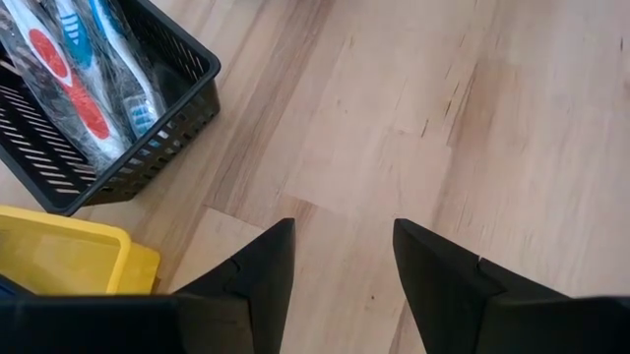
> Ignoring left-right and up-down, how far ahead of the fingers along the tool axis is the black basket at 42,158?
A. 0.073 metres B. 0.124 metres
A. 0.073 metres
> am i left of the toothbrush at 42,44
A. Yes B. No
B. No
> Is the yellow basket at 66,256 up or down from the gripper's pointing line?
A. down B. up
A. down
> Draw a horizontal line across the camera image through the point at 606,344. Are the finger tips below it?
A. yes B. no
B. no
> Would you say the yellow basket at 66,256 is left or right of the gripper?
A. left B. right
A. left
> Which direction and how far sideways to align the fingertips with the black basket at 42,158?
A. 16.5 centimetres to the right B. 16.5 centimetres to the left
B. 16.5 centimetres to the left
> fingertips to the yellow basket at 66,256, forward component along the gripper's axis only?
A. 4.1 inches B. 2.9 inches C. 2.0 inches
B. 2.9 inches
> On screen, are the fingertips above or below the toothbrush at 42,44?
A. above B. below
B. below
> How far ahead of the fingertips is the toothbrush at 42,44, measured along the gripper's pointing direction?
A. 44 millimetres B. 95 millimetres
B. 95 millimetres
